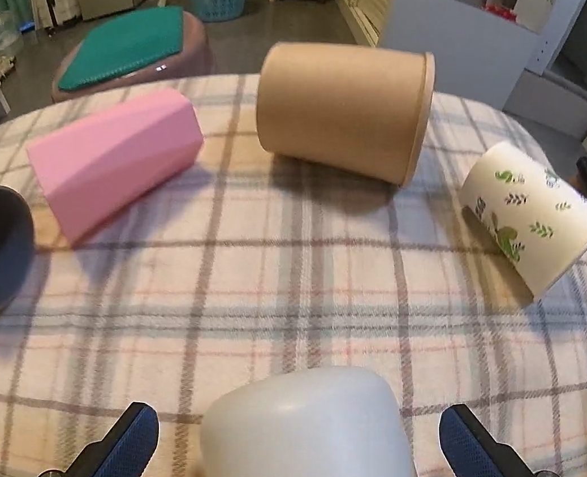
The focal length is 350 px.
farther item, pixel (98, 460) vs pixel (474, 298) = pixel (474, 298)
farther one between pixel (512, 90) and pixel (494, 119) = pixel (512, 90)
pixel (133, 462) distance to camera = 7.8 centimeters
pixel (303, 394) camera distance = 8.6 centimeters
